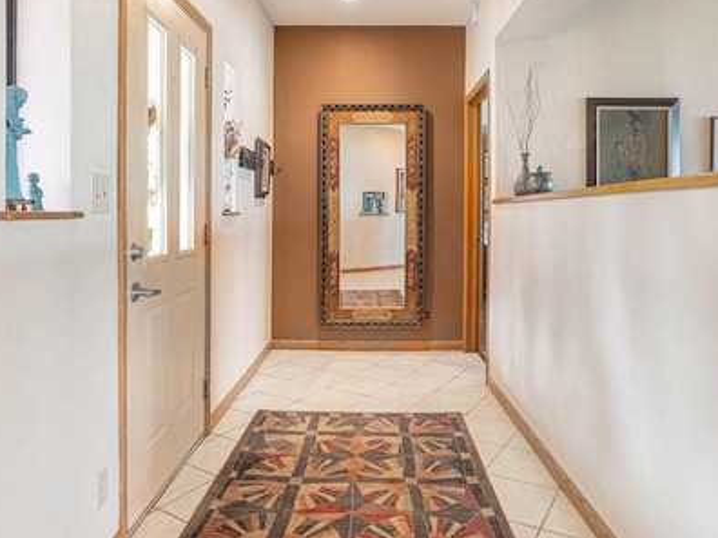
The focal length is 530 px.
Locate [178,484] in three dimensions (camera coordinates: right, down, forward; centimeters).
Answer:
(-75, 89, 227)

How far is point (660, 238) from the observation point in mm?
1482

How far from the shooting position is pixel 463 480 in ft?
7.59

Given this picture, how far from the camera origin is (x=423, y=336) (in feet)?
14.6

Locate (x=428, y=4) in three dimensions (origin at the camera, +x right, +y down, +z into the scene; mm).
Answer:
(514, -1946, 3721)

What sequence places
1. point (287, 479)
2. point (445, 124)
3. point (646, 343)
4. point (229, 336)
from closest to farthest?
point (646, 343)
point (287, 479)
point (229, 336)
point (445, 124)

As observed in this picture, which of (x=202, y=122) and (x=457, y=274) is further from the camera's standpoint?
(x=457, y=274)

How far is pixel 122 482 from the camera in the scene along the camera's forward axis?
71.7 inches

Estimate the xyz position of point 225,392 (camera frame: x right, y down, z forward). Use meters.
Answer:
(-0.77, 0.70, 3.11)

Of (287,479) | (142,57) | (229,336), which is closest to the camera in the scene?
(142,57)

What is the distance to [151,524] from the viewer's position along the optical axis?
1989 millimetres

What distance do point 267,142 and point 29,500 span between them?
10.5 ft

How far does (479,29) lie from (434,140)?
0.92 m

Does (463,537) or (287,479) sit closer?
(463,537)

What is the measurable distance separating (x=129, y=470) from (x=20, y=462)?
0.65 m

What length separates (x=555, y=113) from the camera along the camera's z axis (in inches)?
125

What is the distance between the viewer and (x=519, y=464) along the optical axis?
8.13 feet

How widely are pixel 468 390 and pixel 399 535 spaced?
1699 millimetres

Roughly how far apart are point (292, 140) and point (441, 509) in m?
3.11

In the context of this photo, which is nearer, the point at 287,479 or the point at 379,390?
the point at 287,479

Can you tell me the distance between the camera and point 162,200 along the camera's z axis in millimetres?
2167

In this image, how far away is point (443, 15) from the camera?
393cm

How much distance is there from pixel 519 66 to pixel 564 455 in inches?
87.9
